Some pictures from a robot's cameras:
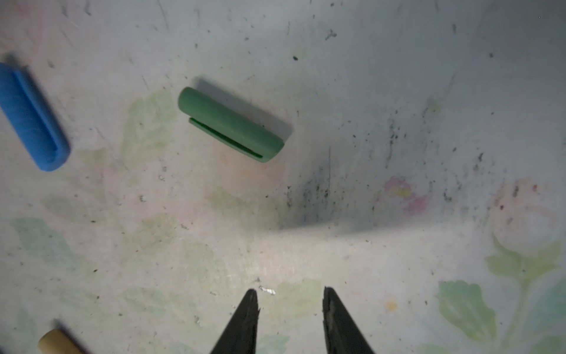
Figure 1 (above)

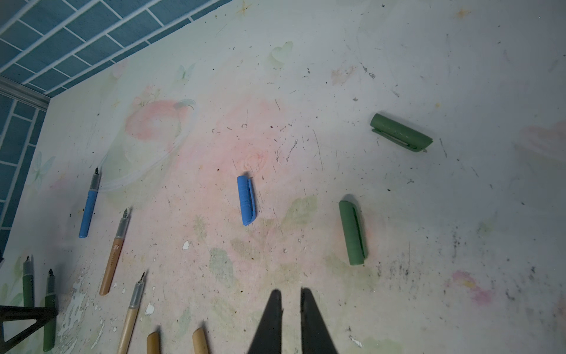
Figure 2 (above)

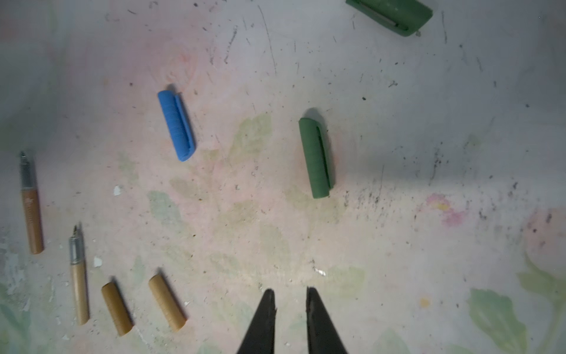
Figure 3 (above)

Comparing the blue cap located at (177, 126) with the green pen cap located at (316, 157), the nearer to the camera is the green pen cap.
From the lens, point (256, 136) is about seventeen centimetres away.
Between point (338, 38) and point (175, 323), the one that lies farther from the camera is point (175, 323).
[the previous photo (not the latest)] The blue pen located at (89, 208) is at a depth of thirty-seven centimetres.
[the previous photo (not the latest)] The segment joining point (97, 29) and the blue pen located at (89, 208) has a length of thirty-five centimetres.
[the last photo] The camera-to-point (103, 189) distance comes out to twenty-two centimetres.
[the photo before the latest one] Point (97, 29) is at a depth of forty-two centimetres.
